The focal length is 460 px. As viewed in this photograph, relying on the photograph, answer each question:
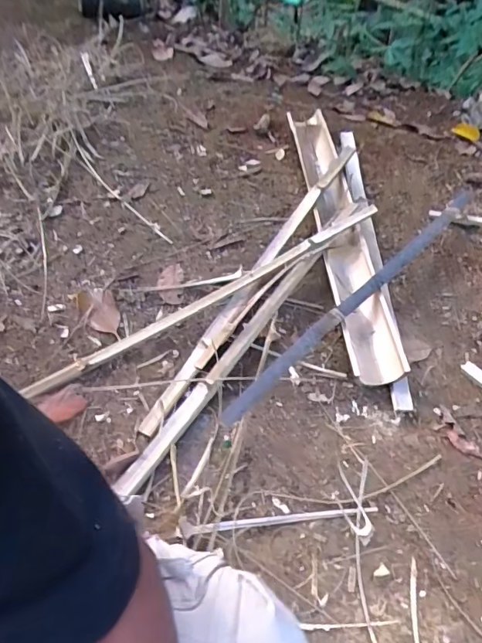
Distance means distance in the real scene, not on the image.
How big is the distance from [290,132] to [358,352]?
768mm

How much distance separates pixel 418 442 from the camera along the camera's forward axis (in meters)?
0.81

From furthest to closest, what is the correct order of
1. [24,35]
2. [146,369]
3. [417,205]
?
[24,35]
[417,205]
[146,369]

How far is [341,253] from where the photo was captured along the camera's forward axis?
1.03 m

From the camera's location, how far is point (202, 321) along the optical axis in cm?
93.7

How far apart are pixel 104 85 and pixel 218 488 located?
129.8cm

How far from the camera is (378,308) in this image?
92.6 centimetres

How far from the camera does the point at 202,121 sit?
143.7cm

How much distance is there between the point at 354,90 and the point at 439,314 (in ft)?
3.15

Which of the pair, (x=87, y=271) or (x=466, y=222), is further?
(x=466, y=222)

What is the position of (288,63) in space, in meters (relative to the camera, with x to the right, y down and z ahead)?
(0.175, -0.950, 1.681)

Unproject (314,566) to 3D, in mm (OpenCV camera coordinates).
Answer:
(111, 370, 688)

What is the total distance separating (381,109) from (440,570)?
1.39m

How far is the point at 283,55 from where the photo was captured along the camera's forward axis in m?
1.69

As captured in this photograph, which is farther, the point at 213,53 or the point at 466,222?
the point at 213,53

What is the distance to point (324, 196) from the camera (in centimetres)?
111.8

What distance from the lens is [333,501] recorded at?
0.74m

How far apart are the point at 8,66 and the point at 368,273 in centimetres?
143.1

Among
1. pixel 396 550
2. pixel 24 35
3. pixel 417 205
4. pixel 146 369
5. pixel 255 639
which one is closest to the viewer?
pixel 255 639

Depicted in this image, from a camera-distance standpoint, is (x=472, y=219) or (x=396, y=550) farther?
(x=472, y=219)

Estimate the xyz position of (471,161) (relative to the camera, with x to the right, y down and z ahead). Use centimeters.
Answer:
(66.9, -46.3, 132.2)

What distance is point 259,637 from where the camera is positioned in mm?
287

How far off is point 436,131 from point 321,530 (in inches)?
49.12
